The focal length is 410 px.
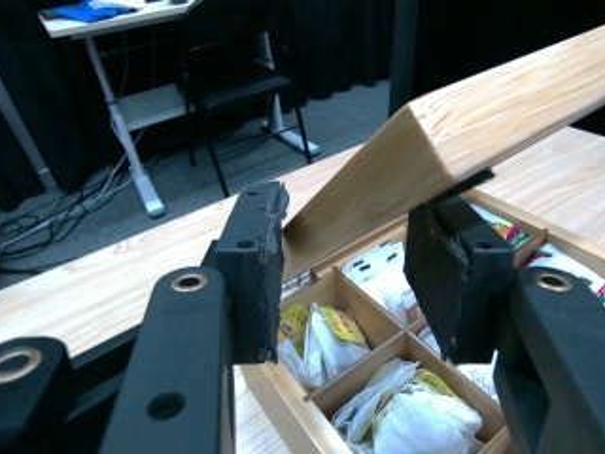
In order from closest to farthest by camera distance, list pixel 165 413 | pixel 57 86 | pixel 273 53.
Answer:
pixel 165 413, pixel 57 86, pixel 273 53

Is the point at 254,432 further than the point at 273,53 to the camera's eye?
No

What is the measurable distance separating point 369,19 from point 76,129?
1887 mm

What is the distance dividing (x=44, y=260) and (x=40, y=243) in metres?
0.135

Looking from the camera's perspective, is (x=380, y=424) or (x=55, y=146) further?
(x=55, y=146)

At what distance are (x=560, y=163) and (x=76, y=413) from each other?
0.569 metres

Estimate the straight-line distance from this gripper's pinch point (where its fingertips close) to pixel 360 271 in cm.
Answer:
18.0

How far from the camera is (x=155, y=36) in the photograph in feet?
6.390

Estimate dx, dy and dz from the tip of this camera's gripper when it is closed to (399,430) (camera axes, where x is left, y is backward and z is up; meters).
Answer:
(-0.033, -0.086, -0.097)

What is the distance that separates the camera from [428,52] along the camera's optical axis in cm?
134.5

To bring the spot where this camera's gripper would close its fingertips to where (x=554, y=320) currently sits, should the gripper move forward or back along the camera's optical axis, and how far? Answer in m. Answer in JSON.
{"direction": "back", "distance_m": 0.048}

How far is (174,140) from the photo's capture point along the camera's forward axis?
2.233m

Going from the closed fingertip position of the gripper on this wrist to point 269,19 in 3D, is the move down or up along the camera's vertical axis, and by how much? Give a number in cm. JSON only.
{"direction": "up", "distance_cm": 80.7}

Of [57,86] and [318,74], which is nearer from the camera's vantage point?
[57,86]

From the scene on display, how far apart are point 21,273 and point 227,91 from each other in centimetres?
100.5

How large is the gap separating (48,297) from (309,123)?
2114mm

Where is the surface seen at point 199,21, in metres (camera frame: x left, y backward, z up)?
(0.352, -1.417, 0.704)

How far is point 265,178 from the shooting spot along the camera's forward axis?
6.244 feet

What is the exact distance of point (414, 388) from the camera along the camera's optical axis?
0.685ft

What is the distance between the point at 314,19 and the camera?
8.078ft

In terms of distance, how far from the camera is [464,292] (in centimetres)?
8.0

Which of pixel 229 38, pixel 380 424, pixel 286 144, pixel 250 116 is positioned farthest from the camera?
pixel 250 116

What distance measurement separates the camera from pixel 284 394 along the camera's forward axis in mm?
208

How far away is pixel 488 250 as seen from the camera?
0.076m

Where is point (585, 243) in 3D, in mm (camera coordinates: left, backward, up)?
(-193, -271, -11)

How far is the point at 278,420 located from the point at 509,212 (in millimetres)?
222

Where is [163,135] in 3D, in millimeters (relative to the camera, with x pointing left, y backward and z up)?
(732, -2195, 485)
